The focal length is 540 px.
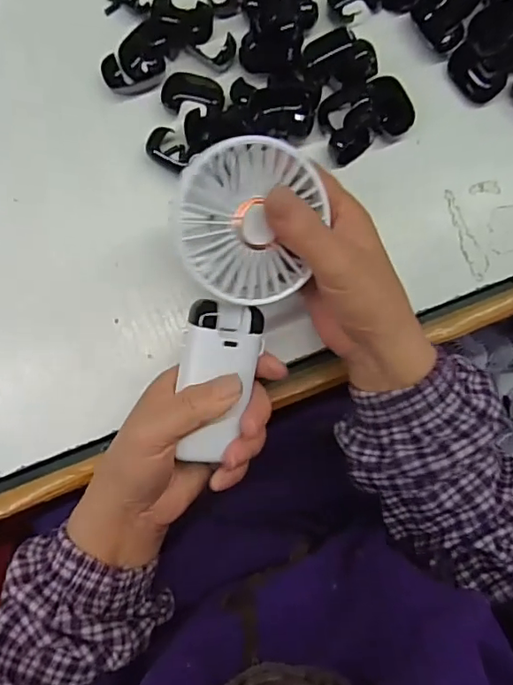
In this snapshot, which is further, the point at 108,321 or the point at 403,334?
the point at 108,321

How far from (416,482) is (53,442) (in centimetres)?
24.5

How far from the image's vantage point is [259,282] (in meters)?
0.292

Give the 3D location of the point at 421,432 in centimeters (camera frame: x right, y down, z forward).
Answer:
(9.9, 5.4, 32.3)

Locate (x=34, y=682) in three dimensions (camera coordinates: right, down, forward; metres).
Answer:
(-0.129, 0.197, 0.310)

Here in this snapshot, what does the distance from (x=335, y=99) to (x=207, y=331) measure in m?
0.203

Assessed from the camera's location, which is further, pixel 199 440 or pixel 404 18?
pixel 404 18

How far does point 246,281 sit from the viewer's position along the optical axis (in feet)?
0.947

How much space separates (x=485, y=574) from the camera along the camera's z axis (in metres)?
0.345

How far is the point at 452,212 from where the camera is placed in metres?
0.396

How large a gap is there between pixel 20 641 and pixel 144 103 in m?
0.354

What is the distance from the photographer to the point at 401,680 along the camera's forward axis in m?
0.237

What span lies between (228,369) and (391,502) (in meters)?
0.160

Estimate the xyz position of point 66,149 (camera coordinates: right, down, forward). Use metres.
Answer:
(-0.136, -0.138, 0.382)

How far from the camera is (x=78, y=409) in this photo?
1.230 ft

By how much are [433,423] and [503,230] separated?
17.1 cm

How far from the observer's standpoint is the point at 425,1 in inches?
15.23

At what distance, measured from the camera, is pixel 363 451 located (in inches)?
13.69

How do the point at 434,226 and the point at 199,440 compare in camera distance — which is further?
the point at 434,226

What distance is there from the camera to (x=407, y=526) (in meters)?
0.370

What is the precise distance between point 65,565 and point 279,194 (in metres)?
0.243
